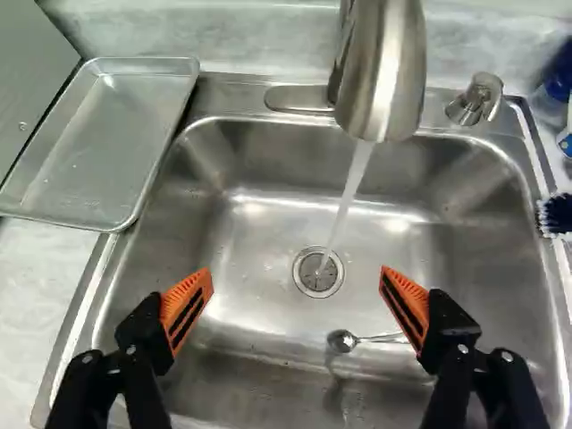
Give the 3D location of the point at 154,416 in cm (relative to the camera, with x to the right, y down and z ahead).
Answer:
(-5.3, 7.3, 7.8)

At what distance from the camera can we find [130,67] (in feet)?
1.270

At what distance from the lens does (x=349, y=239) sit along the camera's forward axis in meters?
0.485

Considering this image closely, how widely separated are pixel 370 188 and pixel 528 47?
1.028ft

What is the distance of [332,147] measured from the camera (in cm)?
38.0

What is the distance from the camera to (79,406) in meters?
0.079

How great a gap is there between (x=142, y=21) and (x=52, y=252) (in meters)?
0.391

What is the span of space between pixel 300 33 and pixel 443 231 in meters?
0.451

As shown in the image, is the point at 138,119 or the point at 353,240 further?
the point at 353,240

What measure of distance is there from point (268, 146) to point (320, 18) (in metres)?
0.205

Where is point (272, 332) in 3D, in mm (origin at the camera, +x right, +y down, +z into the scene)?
(-45, 226, 436)

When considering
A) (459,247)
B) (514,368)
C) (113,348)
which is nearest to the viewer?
(514,368)

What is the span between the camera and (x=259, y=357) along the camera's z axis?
0.419 meters

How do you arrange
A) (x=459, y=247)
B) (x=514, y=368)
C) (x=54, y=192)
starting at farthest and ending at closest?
(x=459, y=247) > (x=54, y=192) > (x=514, y=368)

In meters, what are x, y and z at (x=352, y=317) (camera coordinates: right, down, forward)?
(0.121, 0.197, 0.441)

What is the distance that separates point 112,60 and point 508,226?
71.7 cm

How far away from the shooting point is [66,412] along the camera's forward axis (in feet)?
0.251

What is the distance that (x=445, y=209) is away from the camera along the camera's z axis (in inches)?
16.63

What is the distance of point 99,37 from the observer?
368 millimetres

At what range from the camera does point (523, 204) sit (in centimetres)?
28.1

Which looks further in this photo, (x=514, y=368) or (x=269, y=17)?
(x=269, y=17)

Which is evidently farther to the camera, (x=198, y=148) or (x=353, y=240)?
(x=353, y=240)

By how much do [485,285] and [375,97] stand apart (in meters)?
0.378
